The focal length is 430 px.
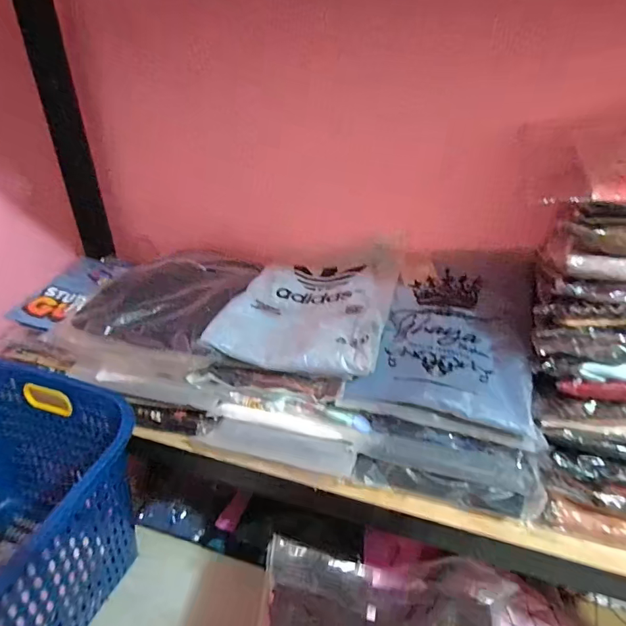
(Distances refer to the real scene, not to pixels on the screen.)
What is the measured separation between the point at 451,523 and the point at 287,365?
0.331m

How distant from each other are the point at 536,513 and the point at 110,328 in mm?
673

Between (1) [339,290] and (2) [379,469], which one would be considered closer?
(2) [379,469]

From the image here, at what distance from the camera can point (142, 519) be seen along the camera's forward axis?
3.999 ft

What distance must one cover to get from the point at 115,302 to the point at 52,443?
351 millimetres

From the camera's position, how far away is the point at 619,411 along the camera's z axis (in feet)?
1.784

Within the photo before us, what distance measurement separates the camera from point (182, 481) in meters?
1.252

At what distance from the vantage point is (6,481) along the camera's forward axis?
2.649 feet

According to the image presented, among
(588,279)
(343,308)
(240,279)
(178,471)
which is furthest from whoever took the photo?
(178,471)

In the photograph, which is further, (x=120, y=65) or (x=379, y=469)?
(x=120, y=65)

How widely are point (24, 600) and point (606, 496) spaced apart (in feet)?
2.320

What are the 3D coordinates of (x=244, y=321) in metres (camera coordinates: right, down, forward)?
(-0.113, 0.015, 0.724)

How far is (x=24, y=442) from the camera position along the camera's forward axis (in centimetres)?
82.2

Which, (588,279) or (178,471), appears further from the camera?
(178,471)

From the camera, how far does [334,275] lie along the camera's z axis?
850mm

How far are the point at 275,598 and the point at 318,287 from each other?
49.8 centimetres

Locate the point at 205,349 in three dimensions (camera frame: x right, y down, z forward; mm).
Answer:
(-162, 55, 655)

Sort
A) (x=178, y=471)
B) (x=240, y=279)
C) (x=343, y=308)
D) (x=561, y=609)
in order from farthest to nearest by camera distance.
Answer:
(x=178, y=471) → (x=561, y=609) → (x=240, y=279) → (x=343, y=308)

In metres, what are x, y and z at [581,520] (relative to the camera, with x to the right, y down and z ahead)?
(0.354, 0.273, 0.573)

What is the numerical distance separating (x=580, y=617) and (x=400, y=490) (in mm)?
705

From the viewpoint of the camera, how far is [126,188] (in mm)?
998

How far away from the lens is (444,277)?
0.764 m

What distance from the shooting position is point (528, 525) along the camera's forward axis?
0.608 meters
